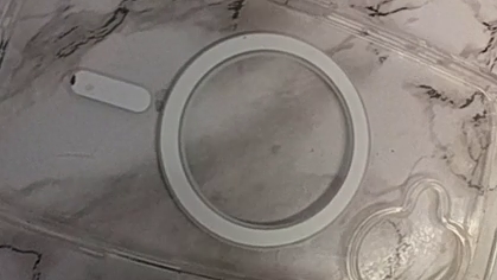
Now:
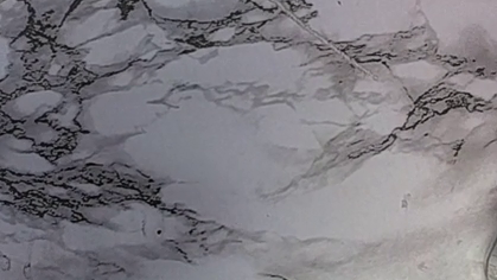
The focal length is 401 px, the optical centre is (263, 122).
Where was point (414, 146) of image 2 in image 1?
[160, 18]
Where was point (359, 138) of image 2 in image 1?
[73, 26]
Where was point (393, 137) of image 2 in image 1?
[123, 12]
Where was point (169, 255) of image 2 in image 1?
out of view
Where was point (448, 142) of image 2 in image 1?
[220, 2]
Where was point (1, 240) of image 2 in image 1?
out of view
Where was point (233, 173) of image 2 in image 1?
out of view
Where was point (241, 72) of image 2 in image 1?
out of view
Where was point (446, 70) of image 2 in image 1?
out of view
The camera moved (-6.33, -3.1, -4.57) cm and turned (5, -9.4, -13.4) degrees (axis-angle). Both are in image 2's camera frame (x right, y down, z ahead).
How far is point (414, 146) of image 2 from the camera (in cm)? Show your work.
Match in image 1: (160, 18)
Lens distortion: too large to triangulate
Depth: about 14.9 cm
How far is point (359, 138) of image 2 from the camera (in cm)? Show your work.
Match in image 1: (73, 26)
Lens distortion: too large to triangulate
Depth: about 14.8 cm
